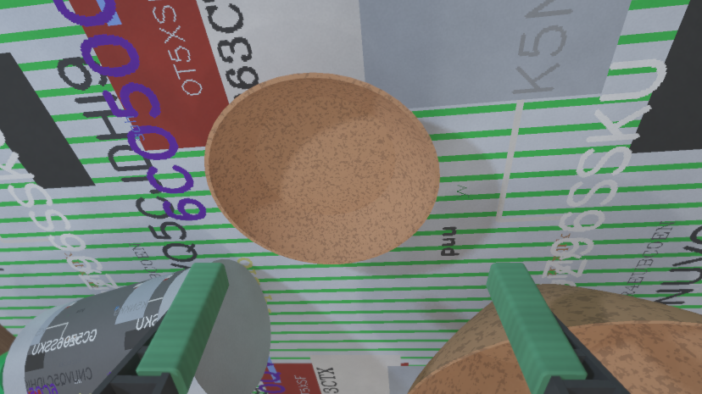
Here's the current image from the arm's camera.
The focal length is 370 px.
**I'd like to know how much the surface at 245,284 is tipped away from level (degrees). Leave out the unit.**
90

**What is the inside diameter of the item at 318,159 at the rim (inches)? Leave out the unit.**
3.4

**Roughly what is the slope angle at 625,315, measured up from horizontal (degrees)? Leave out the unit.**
58

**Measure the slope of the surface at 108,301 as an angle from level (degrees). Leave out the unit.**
81

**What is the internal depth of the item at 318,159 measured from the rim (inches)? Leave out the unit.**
0.7

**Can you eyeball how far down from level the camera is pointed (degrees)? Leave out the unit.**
51

